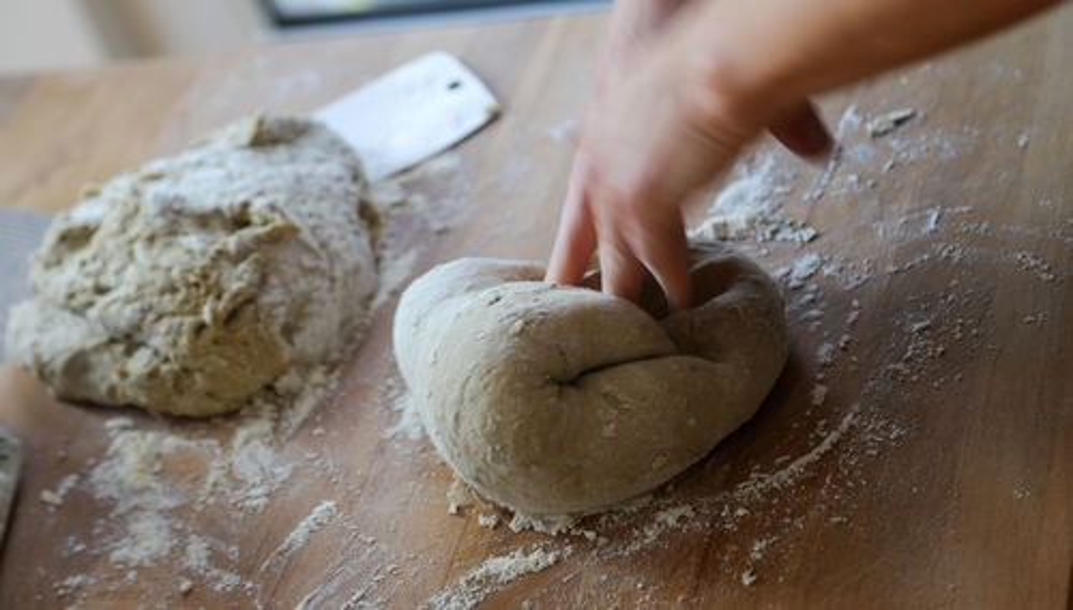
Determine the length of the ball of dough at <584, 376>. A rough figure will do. about 9 inches
